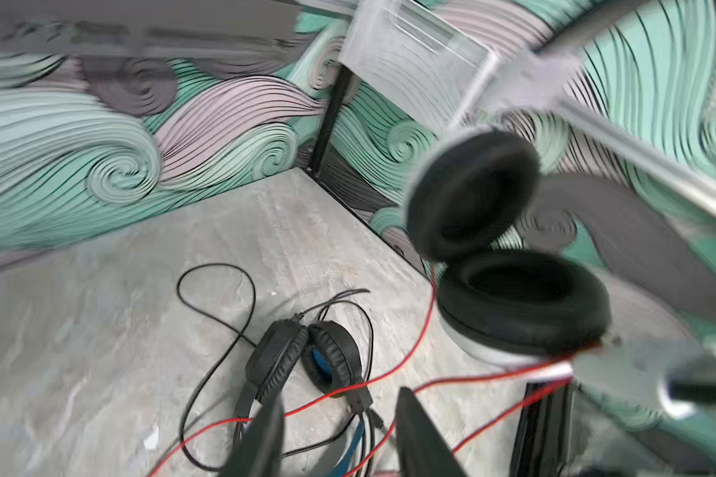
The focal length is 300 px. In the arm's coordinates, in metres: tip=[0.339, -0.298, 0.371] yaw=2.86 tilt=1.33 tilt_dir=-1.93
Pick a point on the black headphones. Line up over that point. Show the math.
Black headphones: at (523, 304)
Spot straight below the gripper: below the image
Error right in the image ≈ 0.117 m
Error up in the image ≈ 0.065 m
Image right, in the arm's axes = (cos(yaw), sin(yaw)) = (cos(2.86), sin(2.86)) = (-0.961, 0.278)
Image up, in the arm's axes = (-sin(yaw), cos(yaw)) = (-0.278, -0.961)
Move = error right · image right + error up · image up = 0.117 · (-0.961, 0.278) + 0.065 · (-0.278, -0.961) = (-0.131, -0.030) m
Goal = tip + move = (0.339, -0.298) + (-0.131, -0.030) = (0.208, -0.328) m
Length of the move = √((-0.131)² + (-0.030)²) = 0.134 m
Already lined up (within 0.02 m)? 0.134 ≥ 0.02, so no
